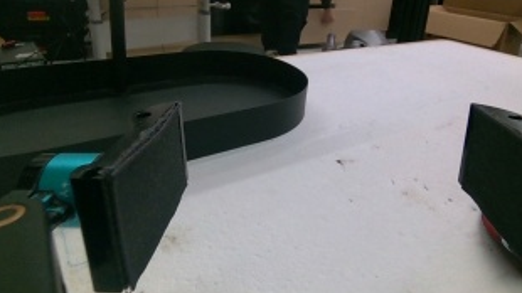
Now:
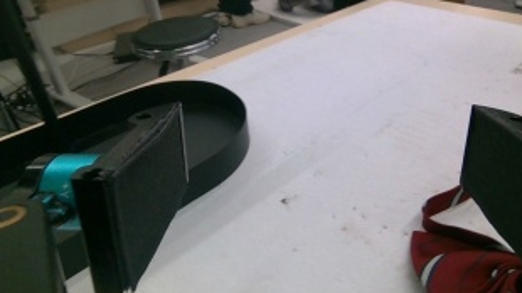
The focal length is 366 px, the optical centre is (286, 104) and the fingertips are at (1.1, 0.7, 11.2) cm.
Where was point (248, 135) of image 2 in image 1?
[303, 107]
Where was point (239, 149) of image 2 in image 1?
[294, 113]
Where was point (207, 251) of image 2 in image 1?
[256, 186]
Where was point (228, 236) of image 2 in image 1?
[278, 178]
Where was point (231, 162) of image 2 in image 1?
[284, 122]
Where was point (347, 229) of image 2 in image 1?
[408, 195]
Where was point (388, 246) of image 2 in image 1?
[454, 215]
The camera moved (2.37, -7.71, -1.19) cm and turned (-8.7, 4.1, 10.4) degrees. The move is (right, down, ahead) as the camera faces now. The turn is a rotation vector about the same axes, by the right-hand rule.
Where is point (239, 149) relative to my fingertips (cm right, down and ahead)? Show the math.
In image 1: (294, 113)
Lens distortion: small
Without the rotation = (294, 113) rotated by (8.7, -4.1, -10.4) degrees = (264, 58)
Disparity in y = 58 - 149 = -91 px
Pixels from centre = 58 - 104 = -46 px
Depth = (focal length * move down - pixels from centre * move ahead) / disparity = (366 * (-7.71) - (-46) * (-1.19)) / (-91) = (-2821.86 - 54.74) / (-91) = -2876.6 / (-91) = 31.6 cm
Right of the camera = (x - centre x) * depth / focal length = (239 - 286) * 31.6 / 366 = -4.1 cm
Down from the camera = (y - centre y) * depth / focal length = (149 - 104) * 31.6 / 366 = 3.9 cm
From the fingertips = (right, down, depth) - fingertips = (-4.1, 3.9, 31.6) - (1.1, 0.7, 11.2) = (-5.2, 3.2, 20.4) cm
Would closing now pinch that exact spot? no
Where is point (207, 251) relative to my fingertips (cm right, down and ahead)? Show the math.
In image 1: (256, 186)
Lens distortion: small
Without the rotation = (256, 186) rotated by (8.7, -4.1, -10.4) degrees = (241, 136)
Disparity in y = 136 - 251 = -115 px
Pixels from centre = 136 - 104 = 32 px
Depth = (focal length * move down - pixels from centre * move ahead) / disparity = (366 * (-7.71) - 32 * (-1.19)) / (-115) = (-2821.86 - (-38.08)) / (-115) = -2783.78 / (-115) = 24.2 cm
Right of the camera = (x - centre x) * depth / focal length = (207 - 286) * 24.2 / 366 = -5.2 cm
Down from the camera = (y - centre y) * depth / focal length = (251 - 104) * 24.2 / 366 = 9.7 cm
From the fingertips = (right, down, depth) - fingertips = (-5.2, 9.7, 24.2) - (1.1, 0.7, 11.2) = (-6.3, 9.0, 13.0) cm
Would closing now pinch that exact spot? no
